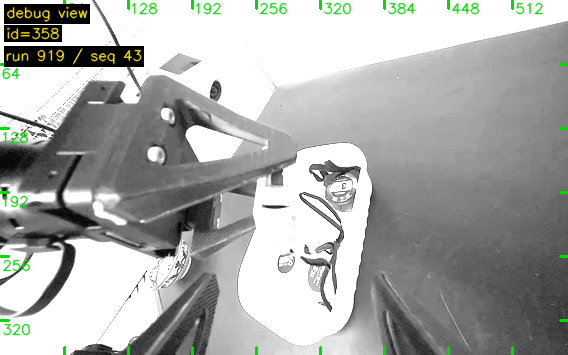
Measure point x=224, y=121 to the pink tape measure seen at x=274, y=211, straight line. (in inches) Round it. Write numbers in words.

two inches

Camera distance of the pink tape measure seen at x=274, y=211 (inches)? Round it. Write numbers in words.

four inches

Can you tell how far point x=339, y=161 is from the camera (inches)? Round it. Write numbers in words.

thirteen inches

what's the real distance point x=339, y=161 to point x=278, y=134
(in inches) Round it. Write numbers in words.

ten inches

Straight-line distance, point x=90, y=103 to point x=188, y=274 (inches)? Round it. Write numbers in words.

nineteen inches

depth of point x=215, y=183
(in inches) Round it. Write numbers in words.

three inches

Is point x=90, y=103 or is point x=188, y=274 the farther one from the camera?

point x=188, y=274

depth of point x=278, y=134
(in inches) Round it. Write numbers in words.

four inches

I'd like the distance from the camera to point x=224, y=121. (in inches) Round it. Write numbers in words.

four inches

